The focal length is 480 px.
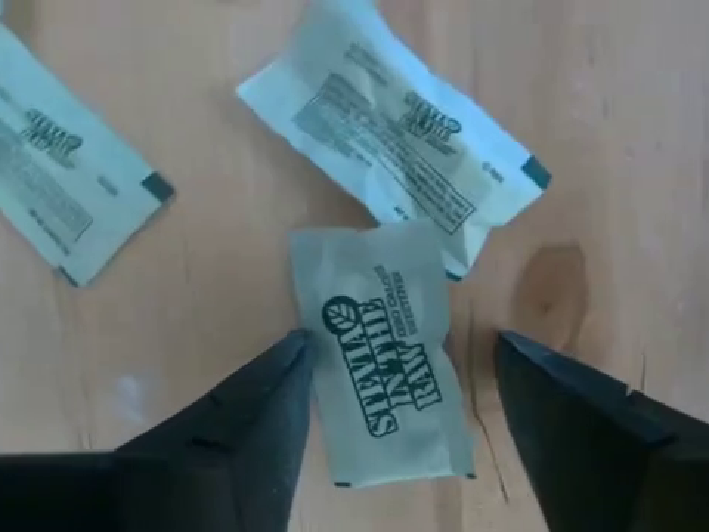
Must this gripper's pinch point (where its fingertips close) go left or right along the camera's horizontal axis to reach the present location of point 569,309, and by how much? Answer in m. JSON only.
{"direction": "right", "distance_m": 0.032}

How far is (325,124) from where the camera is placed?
10.0cm

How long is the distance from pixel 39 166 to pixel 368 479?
0.101 meters

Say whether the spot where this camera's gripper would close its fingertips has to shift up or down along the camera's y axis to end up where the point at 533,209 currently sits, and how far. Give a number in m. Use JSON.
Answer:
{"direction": "up", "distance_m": 0.030}

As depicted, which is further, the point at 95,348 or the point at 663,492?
the point at 95,348

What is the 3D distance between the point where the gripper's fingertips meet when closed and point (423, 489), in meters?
0.033

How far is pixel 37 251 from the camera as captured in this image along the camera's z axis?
0.362ft

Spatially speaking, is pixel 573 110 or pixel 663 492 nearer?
pixel 663 492

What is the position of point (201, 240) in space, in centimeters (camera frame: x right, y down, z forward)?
(-3.3, -0.6, 10.6)

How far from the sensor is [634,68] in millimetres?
93

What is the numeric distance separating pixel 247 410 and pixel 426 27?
79 mm

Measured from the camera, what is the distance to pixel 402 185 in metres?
0.100

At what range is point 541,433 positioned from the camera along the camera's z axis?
0.276 ft

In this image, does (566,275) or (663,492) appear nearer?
(663,492)

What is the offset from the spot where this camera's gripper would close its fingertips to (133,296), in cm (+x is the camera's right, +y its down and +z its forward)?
(-6.3, -1.2, 0.1)

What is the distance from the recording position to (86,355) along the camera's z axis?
11.3cm

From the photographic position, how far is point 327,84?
0.099 m

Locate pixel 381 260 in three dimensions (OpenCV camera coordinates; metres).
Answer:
(0.006, -0.001, 0.101)

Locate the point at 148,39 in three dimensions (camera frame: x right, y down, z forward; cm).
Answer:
(-4.3, -4.8, 10.2)

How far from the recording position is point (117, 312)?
0.363 feet

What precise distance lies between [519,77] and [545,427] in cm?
6.7

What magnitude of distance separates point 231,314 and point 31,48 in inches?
2.81

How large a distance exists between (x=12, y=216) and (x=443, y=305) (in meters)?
0.098

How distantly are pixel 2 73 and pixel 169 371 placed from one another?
0.074 m

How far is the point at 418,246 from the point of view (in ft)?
0.329
